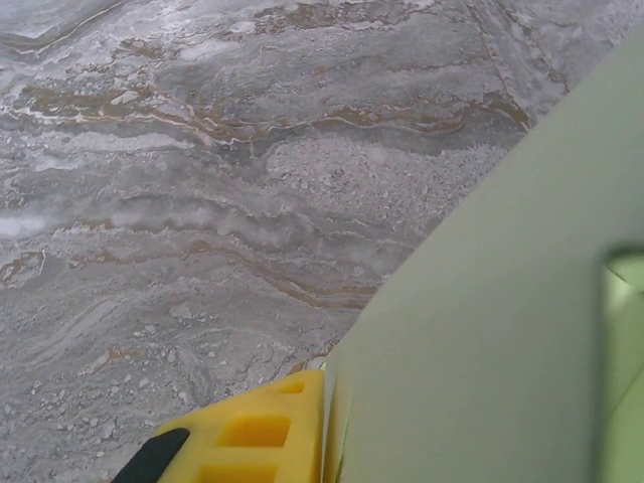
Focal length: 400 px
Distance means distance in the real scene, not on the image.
how far away is point [149, 429] from point [39, 244]
Reply in plain English.
The segment joining point [39, 244] and point [149, 429] has a length of 11.2 cm.
Which is the more distant of point [39, 244] and point [110, 78]? Reply in plain English.
Of point [39, 244] and point [110, 78], the more distant from the viewpoint is point [110, 78].
At what distance from the camera does point [149, 429] appear? Reply in plain English.
The distance between the lens and point [149, 429] is 17.0 cm.
Distance of point [269, 209] from camera < 50 cm?
Yes.
How distant is point [333, 232] from point [359, 294]? Reply in plain English.
Straight-line distance, point [359, 294] to point [333, 232]: 3.6 cm.
How far is point [333, 232] from me, looking through this camera? Reply in plain English.
From where the picture was taken, point [333, 232] is about 21.1 cm away.
i need the depth for point [161, 240]
Reply in plain English.
In this image, the depth of point [161, 240] is roughly 20.5 cm.
Taking depth into account, what's the distance between point [269, 209] and point [161, 240]? Reply in plain English.
Straight-line distance, point [269, 209] to point [161, 240]: 5.8 cm.
